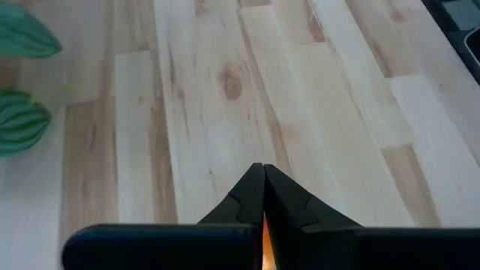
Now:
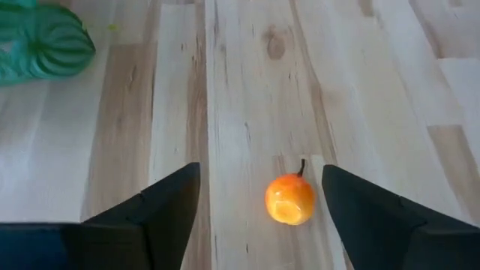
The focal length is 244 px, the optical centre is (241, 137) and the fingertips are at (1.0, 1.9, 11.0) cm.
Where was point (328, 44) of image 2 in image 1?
[284, 77]
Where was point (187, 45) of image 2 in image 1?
[144, 96]
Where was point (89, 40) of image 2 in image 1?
[43, 109]
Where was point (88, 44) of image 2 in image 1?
[42, 114]
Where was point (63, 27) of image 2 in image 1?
[12, 106]
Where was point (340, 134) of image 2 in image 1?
[301, 168]
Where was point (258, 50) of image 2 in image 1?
[215, 92]
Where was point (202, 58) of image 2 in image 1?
[161, 107]
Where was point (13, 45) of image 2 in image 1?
out of view
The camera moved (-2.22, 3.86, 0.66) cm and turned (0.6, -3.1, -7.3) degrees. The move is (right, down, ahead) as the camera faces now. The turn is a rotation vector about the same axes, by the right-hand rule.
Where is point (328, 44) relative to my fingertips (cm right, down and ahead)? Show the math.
Match in image 1: (284, 77)
Lens distortion: small
Without the rotation = (284, 77) rotated by (-0.6, 3.1, 7.3) degrees = (305, 86)
Shift in y = 86 − 44 = 42 px
Pixels from centre = 86 − 137 = -51 px
Depth = (focal length × move down − pixels from centre × move ahead) ÷ shift = (244 × 3.86 − (-51) × 0.66) ÷ 42 = (941.84 − (-33.66)) ÷ 42 = 975.5 ÷ 42 = 23.2 cm
Right of the camera = (x − centre x) × depth ÷ focal length = (328 − 241) × 23.2 ÷ 244 = 8.3 cm
Down from the camera = (y − centre y) × depth ÷ focal length = (44 − 137) × 23.2 ÷ 244 = -8.8 cm
Offset = (right, down, depth) − fingertips = (8.3, -8.8, 23.2) − (1.0, 1.9, 11.0) = (7.3, -10.7, 12.2) cm
Between the fingers? no
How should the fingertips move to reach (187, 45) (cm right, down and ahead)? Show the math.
Match in image 1: (144, 96)
Lens distortion: small
Without the rotation = (144, 96) rotated by (-0.6, 3.1, 7.3) degrees = (165, 88)
Shift in y = 88 − 45 = 43 px
Pixels from centre = 88 − 137 = -49 px
Depth = (focal length × move down − pixels from centre × move ahead) ÷ shift = (244 × 3.86 − (-49) × 0.66) ÷ 43 = (941.84 − (-32.34)) ÷ 43 = 974.18 ÷ 43 = 22.7 cm
Right of the camera = (x − centre x) × depth ÷ focal length = (187 − 241) × 22.7 ÷ 244 = -5.0 cm
Down from the camera = (y − centre y) × depth ÷ focal length = (45 − 137) × 22.7 ÷ 244 = -8.6 cm
Offset = (right, down, depth) − fingertips = (-5.0, -8.6, 22.7) − (1.0, 1.9, 11.0) = (-6.0, -10.5, 11.7) cm
Between the fingers? no
